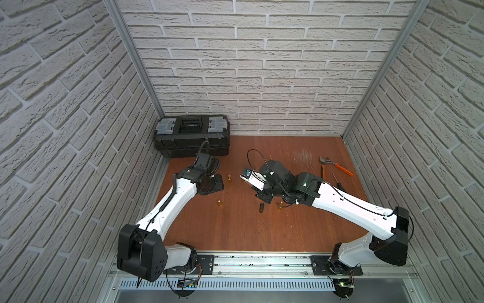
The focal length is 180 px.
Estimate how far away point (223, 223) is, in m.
0.87
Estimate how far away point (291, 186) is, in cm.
52.9
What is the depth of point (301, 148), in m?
1.17
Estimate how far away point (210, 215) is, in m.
0.89
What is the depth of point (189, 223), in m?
0.87
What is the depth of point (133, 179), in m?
0.88
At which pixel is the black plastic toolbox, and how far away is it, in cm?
(181, 135), 99.0 cm
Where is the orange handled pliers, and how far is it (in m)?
(326, 160), 1.087 m
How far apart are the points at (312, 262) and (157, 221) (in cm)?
65.1
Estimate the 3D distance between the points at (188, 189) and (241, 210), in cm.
44.6
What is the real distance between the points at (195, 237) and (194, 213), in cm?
11.8
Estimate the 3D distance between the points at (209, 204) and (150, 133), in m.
0.52
